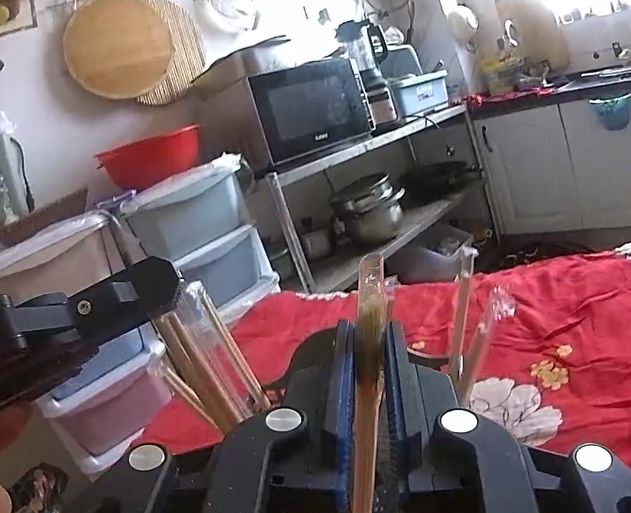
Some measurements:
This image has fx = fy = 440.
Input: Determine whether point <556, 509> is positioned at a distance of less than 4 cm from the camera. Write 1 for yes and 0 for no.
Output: 0
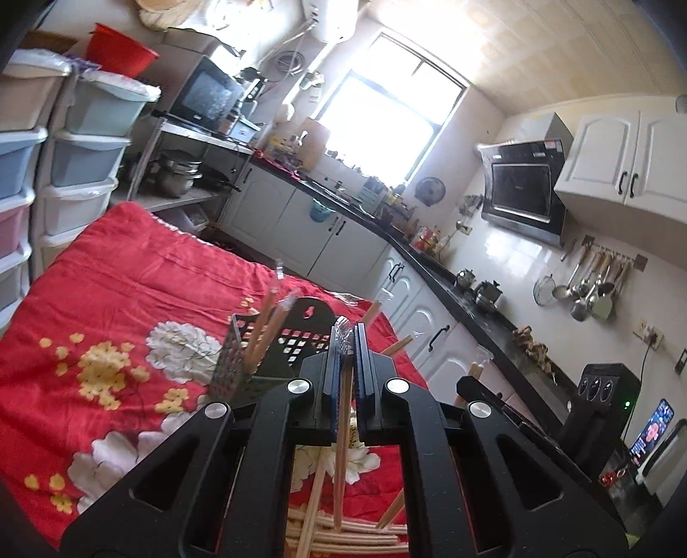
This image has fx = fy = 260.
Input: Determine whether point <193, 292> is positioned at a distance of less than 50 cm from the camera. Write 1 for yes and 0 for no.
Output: 1
